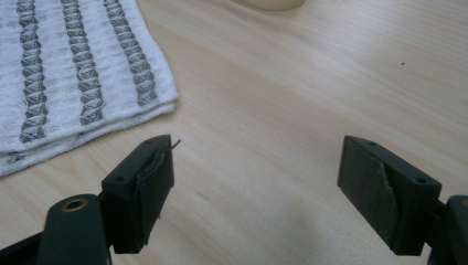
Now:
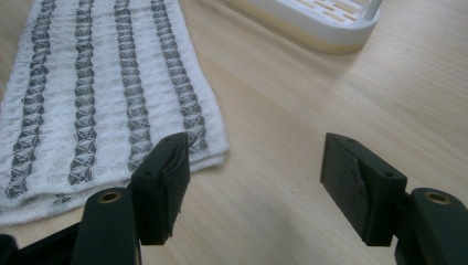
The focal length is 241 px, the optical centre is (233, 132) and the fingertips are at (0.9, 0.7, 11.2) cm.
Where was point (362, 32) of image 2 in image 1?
out of view
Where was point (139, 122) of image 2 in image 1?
[90, 83]
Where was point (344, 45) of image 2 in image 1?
[287, 1]
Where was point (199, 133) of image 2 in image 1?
[149, 87]
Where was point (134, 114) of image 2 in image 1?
[84, 77]
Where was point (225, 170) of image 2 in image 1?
[177, 117]
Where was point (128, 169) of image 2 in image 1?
[81, 124]
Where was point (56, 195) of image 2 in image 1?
[9, 154]
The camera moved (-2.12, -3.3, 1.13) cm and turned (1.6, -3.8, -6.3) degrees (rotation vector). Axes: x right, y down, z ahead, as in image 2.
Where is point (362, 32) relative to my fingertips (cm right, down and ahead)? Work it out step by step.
Match in image 1: out of view, so can't triangulate
Depth by eye ≈ 19.3 cm
Right of the camera = (x - centre x) × depth / focal length = (362 - 233) × 19.3 / 241 = 10.3 cm
Down from the camera = (y - centre y) × depth / focal length = (32 - 132) × 19.3 / 241 = -8.0 cm
Offset = (right, down, depth) - fingertips = (10.3, -8.0, 19.3) - (0.9, 0.7, 11.2) = (9.4, -8.7, 8.1) cm
If I closed now, would that point be between the fingertips? no
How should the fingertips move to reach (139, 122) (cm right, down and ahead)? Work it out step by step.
Match in image 1: (90, 83)
Lens distortion: small
Without the rotation = (90, 83) rotated by (-1.6, 3.8, 6.3) degrees = (117, 78)
Parallax in y = 78 - 122 = -44 px
Pixels from centre = 78 - 132 = -54 px
Depth = (focal length × move down - pixels from centre × move ahead) / parallax = (241 × (-3.3) - (-54) × 1.13) / (-44) = (-795.3 - (-61.02)) / (-44) = -734.28 / (-44) = 16.7 cm
Right of the camera = (x - centre x) × depth / focal length = (139 - 233) × 16.7 / 241 = -6.5 cm
Down from the camera = (y - centre y) × depth / focal length = (122 - 132) × 16.7 / 241 = -0.7 cm
Offset = (right, down, depth) - fingertips = (-6.5, -0.7, 16.7) - (0.9, 0.7, 11.2) = (-7.4, -1.4, 5.5) cm
If I closed now, would that point be between the fingertips? no
